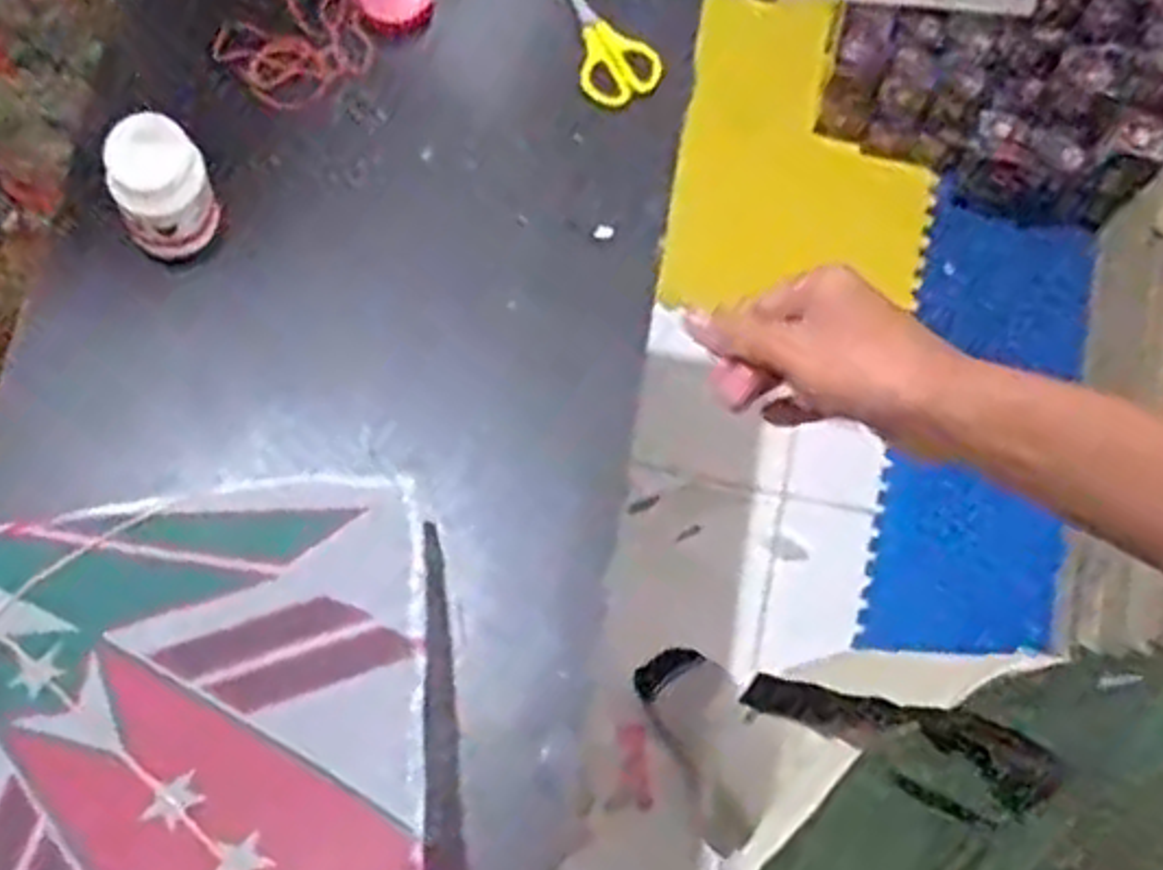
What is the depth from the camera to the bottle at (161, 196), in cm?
82.1
